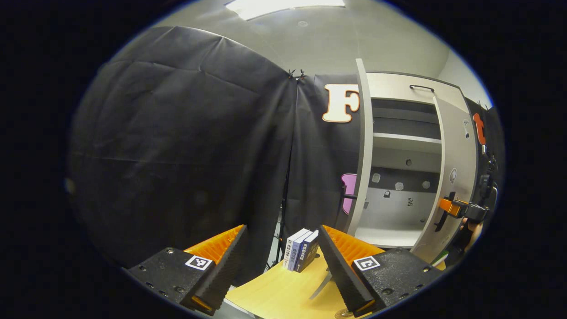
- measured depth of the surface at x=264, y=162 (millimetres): 679
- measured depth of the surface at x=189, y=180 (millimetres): 380
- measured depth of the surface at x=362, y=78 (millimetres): 214
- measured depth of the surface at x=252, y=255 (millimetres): 702
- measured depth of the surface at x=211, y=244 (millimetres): 90
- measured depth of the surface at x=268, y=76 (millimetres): 645
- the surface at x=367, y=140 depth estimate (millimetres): 210
